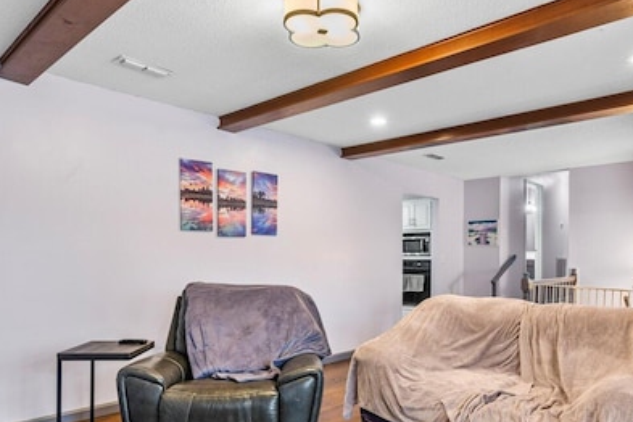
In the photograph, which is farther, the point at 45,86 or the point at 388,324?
the point at 388,324

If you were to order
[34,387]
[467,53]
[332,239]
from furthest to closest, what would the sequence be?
[332,239] → [34,387] → [467,53]

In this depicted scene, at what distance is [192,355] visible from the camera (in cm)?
299

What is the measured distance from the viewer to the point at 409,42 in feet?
9.23

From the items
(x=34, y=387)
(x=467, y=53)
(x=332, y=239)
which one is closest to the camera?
(x=467, y=53)

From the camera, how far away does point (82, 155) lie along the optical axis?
12.0ft

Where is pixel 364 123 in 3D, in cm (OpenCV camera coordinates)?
(44, -77, 451)

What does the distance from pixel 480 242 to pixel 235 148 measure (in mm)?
4272

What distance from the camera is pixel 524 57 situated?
2952 mm

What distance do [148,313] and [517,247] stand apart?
5.61 metres

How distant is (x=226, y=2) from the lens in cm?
248

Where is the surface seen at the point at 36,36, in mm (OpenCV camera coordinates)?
(-1417, -874, 2734)

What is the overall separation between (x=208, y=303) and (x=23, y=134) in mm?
1619

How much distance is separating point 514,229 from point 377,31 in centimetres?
553

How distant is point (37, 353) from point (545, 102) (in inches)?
158

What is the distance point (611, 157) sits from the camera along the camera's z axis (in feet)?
18.5

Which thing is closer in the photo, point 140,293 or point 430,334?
point 430,334

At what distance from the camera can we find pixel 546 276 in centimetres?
828

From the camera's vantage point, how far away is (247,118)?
4138 millimetres

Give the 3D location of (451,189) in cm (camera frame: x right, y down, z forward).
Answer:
(199, -30, 724)

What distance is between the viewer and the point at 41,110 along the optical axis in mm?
3496

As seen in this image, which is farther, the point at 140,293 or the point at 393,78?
the point at 140,293

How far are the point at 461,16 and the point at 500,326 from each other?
177 centimetres
